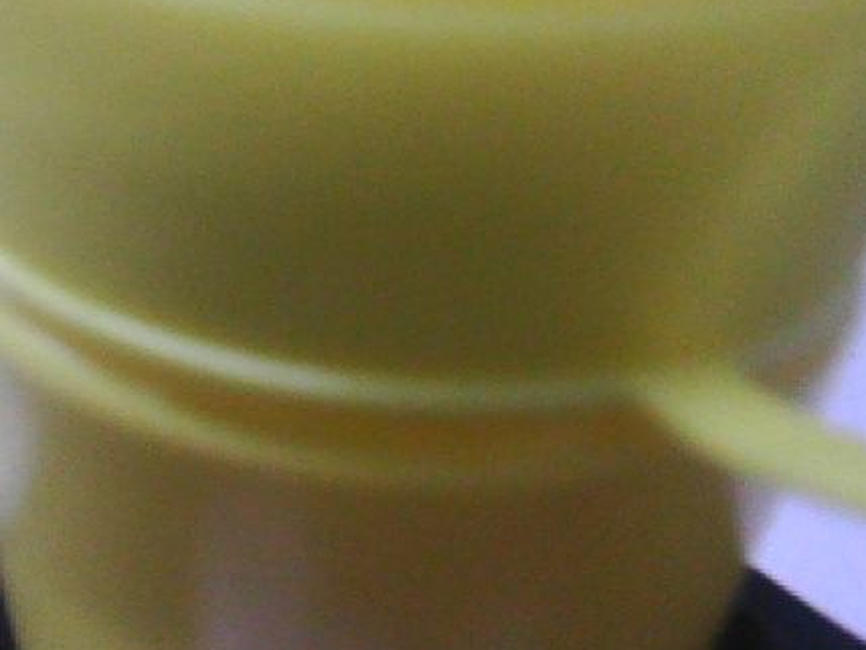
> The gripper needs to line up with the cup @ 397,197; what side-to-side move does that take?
0.6 centimetres to the right
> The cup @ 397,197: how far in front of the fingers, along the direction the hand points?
0.8 centimetres
